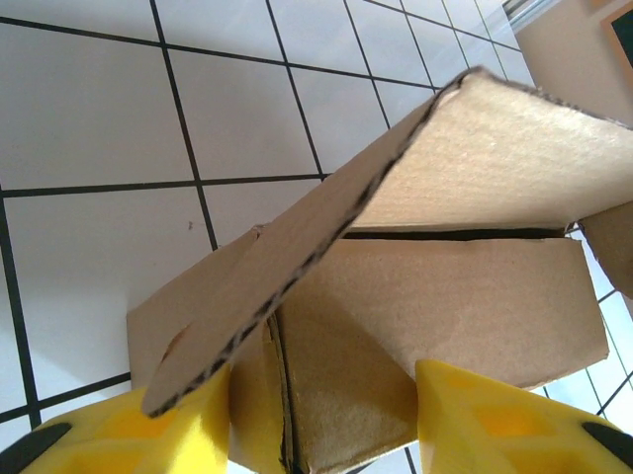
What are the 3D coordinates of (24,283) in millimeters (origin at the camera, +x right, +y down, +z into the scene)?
(-135, 21, 181)

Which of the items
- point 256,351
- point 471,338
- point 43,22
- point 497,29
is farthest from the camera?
point 497,29

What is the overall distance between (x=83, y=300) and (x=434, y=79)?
0.419 meters

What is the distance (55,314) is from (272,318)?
0.513 ft

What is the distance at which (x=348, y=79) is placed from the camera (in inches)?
14.15

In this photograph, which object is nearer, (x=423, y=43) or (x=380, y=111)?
(x=380, y=111)

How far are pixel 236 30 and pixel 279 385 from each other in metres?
0.299

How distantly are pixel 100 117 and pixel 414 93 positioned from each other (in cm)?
31.2

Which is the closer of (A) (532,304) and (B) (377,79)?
(A) (532,304)

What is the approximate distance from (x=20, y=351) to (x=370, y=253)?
0.172 meters

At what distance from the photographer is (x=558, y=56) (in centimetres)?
63.0

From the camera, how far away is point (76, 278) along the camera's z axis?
193 millimetres

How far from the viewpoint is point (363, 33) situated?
395 mm

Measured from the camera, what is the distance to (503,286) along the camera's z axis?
4.57 inches

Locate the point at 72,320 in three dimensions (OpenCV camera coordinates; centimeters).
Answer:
(-11.7, 3.9, 18.7)

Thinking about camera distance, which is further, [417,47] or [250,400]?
[417,47]

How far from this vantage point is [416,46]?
1.466 ft

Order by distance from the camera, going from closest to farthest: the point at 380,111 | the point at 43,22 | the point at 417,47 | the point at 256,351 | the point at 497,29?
the point at 256,351 → the point at 43,22 → the point at 380,111 → the point at 417,47 → the point at 497,29

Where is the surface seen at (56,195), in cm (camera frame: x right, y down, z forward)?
(-13.2, -2.3, 19.9)

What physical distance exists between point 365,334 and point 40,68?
0.235m

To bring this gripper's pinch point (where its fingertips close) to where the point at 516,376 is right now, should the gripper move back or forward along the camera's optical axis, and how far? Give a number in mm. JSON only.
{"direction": "forward", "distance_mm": 19}

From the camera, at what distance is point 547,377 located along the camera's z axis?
0.122 m

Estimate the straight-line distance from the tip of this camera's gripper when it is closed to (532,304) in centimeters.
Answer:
7.5

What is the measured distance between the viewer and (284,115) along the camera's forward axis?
0.992 ft

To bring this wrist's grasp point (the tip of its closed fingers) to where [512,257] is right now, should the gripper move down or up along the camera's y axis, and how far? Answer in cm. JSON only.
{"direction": "up", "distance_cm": 2.8}

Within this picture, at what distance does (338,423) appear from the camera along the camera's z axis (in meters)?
0.077

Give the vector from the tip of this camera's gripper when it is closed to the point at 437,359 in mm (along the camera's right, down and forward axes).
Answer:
(29, -4, 2)
